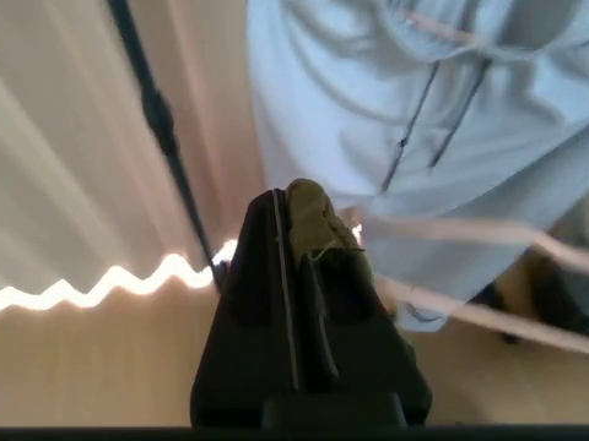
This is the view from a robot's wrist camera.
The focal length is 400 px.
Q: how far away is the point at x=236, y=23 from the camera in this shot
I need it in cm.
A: The point at x=236, y=23 lies at roughly 58.6 cm from the camera.
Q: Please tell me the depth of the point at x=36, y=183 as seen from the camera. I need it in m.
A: The point at x=36, y=183 has a depth from the camera of 0.790 m.
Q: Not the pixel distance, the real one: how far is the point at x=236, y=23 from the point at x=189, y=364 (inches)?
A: The segment joining the point at x=236, y=23 and the point at x=189, y=364 has a length of 36.3 in.
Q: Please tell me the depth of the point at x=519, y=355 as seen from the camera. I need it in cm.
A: The point at x=519, y=355 sits 116.3 cm from the camera.
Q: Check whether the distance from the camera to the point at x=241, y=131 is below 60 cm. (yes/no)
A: no
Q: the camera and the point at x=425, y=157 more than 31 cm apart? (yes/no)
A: yes
